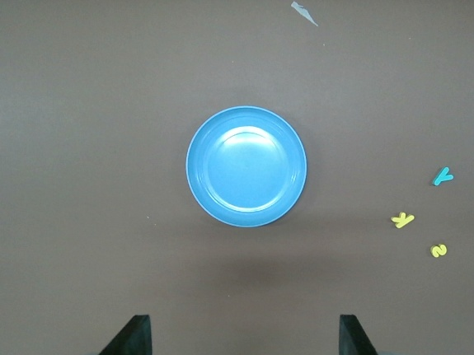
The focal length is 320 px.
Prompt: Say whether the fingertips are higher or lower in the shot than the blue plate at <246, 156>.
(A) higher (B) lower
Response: B

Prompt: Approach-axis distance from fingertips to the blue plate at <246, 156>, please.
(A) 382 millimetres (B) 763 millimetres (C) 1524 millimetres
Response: A

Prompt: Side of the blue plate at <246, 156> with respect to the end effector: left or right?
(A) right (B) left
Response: B

